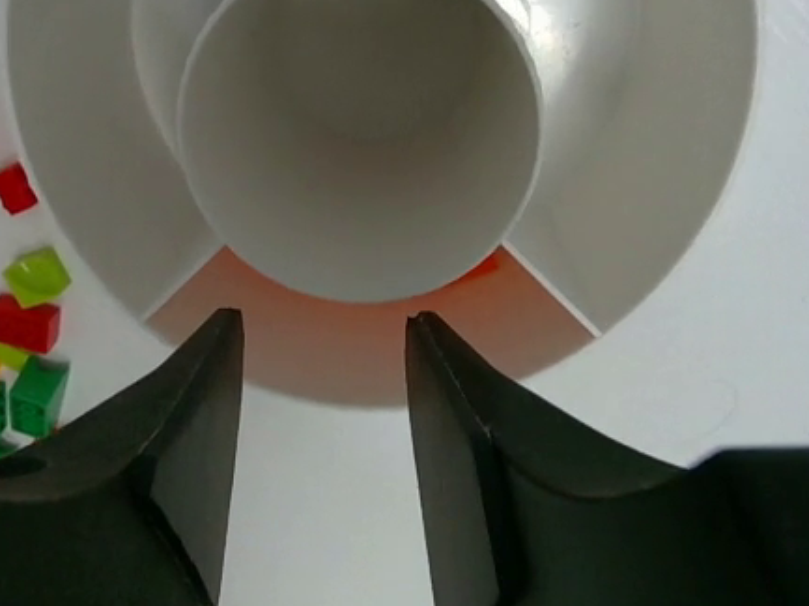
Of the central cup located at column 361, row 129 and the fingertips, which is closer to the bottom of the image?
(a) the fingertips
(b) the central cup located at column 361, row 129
a
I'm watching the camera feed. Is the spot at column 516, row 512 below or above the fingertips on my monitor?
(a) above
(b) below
b
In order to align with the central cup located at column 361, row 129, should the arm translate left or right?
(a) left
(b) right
b
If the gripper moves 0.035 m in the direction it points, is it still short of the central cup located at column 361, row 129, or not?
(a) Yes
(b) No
a
